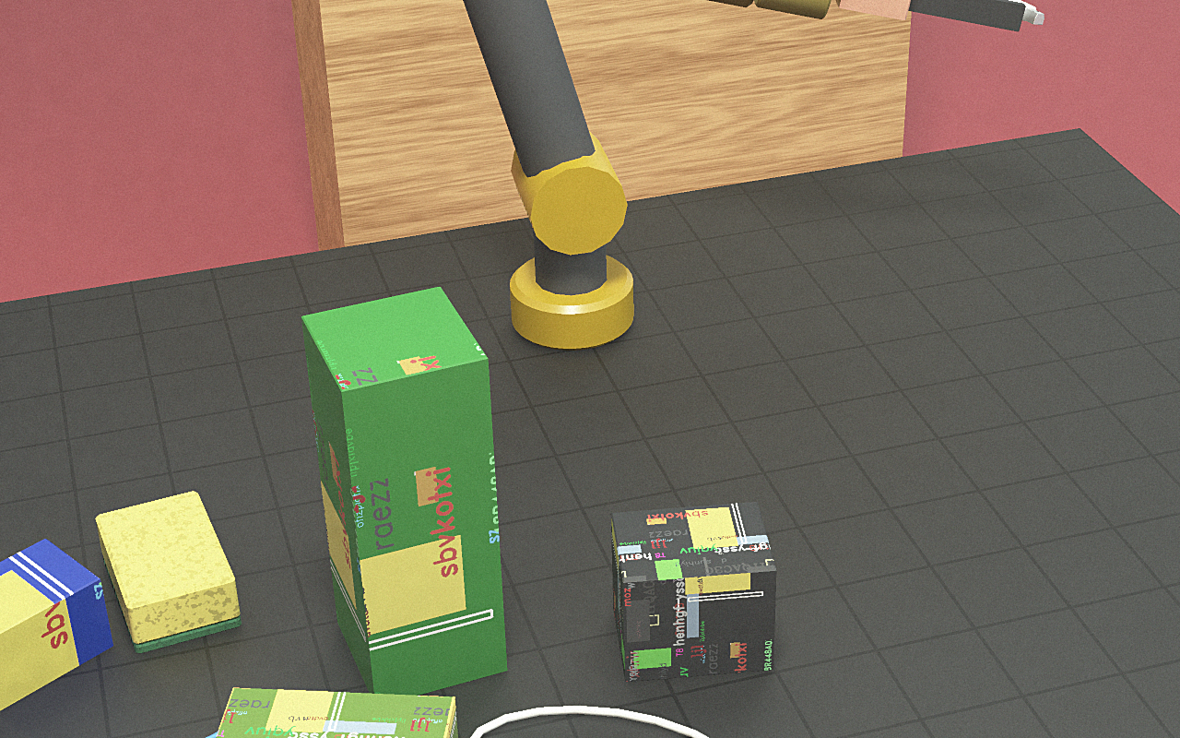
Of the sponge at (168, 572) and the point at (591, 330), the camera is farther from the point at (591, 330).
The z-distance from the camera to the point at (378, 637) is 105 centimetres.
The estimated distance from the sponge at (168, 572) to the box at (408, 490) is 19 centimetres.
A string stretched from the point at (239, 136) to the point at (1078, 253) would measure 194 centimetres.
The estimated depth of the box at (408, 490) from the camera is 101 centimetres.
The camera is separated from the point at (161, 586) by 111 centimetres.
